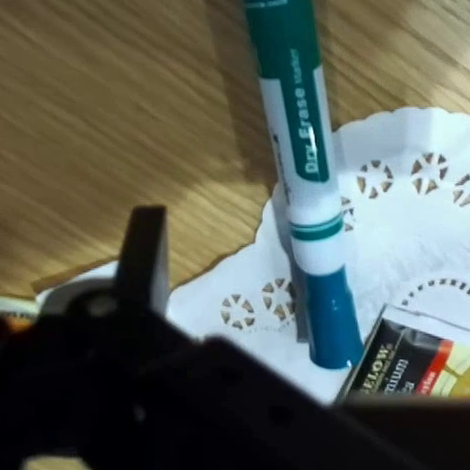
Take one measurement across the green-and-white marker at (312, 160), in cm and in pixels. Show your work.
Actual size ~ 1.7 cm
Endpoints: (276, 166), (333, 157)
Apparent size = sqrt((333 - 276)**2 + (166 - 157)**2) = 58 px
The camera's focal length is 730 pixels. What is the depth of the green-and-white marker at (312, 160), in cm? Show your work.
Depth = focal length * actual size / apparent size = 730 * 1.7 / 58 = 21.4 cm
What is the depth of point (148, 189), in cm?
23.0
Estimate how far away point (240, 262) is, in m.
0.240
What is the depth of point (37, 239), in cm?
23.4
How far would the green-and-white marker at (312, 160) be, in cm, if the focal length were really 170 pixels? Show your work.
Depth = focal length * actual size / apparent size = 170 * 1.7 / 58 = 5.0 cm
